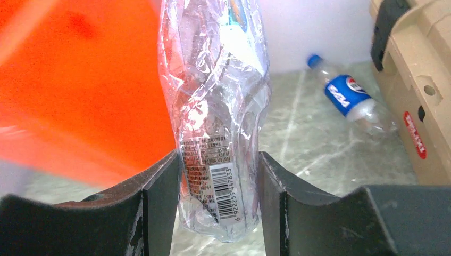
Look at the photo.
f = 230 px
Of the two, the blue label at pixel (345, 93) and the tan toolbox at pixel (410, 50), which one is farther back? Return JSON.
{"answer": "blue label"}
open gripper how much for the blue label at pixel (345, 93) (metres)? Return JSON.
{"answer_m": 0.055}
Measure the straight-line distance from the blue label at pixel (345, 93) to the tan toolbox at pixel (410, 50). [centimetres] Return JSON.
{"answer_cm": 14.6}
